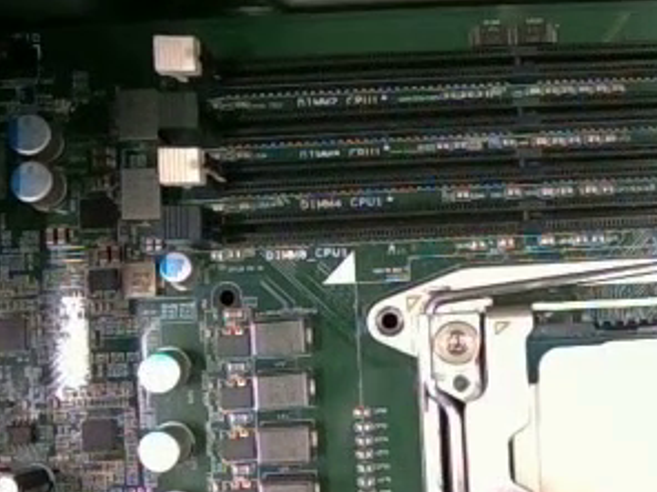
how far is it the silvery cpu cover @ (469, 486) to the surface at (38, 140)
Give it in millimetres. Just about 105 millimetres.
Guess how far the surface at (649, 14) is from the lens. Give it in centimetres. Roughly 17.4 centimetres.
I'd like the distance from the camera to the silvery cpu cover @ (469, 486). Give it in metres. It's about 0.165 metres away.
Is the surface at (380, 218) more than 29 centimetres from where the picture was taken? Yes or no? no
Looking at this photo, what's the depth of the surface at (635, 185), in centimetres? 17.1 centimetres from the camera.
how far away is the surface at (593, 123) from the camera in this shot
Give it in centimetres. Maybe 17.2 centimetres.
